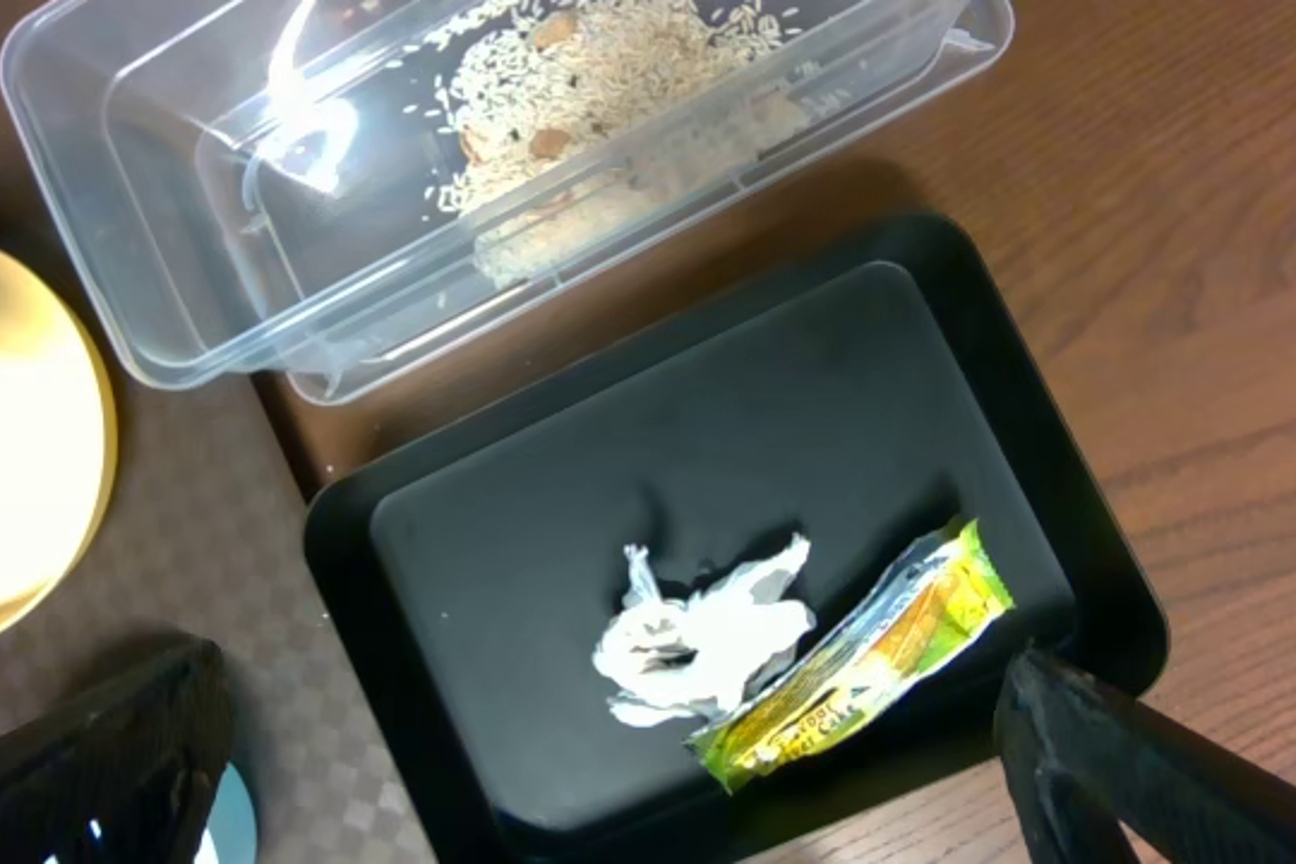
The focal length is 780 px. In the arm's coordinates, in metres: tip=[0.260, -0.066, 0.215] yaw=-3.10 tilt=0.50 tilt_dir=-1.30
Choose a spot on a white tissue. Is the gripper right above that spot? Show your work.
White tissue: pixel (685, 649)
Spot straight below the gripper: (674, 546)
Error right in the picture ≈ 0.004 m
Error up in the picture ≈ -0.039 m
Picture right, in the arm's axes = (cos(yaw), sin(yaw)) = (cos(-3.10), sin(-3.10)) = (-0.999, -0.042)
Picture up, in the arm's axes = (-sin(yaw), cos(yaw)) = (0.042, -0.999)
Move = error right * picture right + error up * picture up = 0.004 * (-0.999, -0.042) + (-0.039) * (0.042, -0.999) = (-0.006, 0.039) m
Target = tip + move = (0.260, -0.066) + (-0.006, 0.039) = (0.254, -0.027) m
Length of the move = sqrt((-0.006)^2 + 0.039^2) = 0.039 m
Lined up (within 0.02 m)? 0.039 >= 0.02, so no
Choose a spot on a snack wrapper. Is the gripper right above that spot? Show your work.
Snack wrapper: pixel (939, 598)
Spot straight below the gripper: (674, 546)
Error right in the picture ≈ 0.097 m
Error up in the picture ≈ -0.016 m
Picture right, in the arm's axes = (cos(yaw), sin(yaw)) = (cos(-3.10), sin(-3.10)) = (-0.999, -0.042)
Picture up, in the arm's axes = (-sin(yaw), cos(yaw)) = (0.042, -0.999)
Move = error right * picture right + error up * picture up = 0.097 * (-0.999, -0.042) + (-0.016) * (0.042, -0.999) = (-0.098, 0.012) m
Target = tip + move = (0.260, -0.066) + (-0.098, 0.012) = (0.162, -0.054) m
Length of the move = sqrt((-0.098)^2 + 0.012^2) = 0.099 m
Lined up (within 0.02 m)? 0.099 >= 0.02, so no
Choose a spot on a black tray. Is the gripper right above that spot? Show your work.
Black tray: pixel (829, 409)
Spot straight below the gripper: (674, 546)
Error right in the picture ≈ 0.060 m
Error up in the picture ≈ 0.056 m
Picture right, in the arm's axes = (cos(yaw), sin(yaw)) = (cos(-3.10), sin(-3.10)) = (-0.999, -0.042)
Picture up, in the arm's axes = (-sin(yaw), cos(yaw)) = (0.042, -0.999)
Move = error right * picture right + error up * picture up = 0.060 * (-0.999, -0.042) + 0.056 * (0.042, -0.999) = (-0.058, -0.058) m
Target = tip + move = (0.260, -0.066) + (-0.058, -0.058) = (0.202, -0.124) m
Length of the move = sqrt((-0.058)^2 + (-0.058)^2) = 0.082 m
Lined up (within 0.02 m)? 0.082 >= 0.02, so no
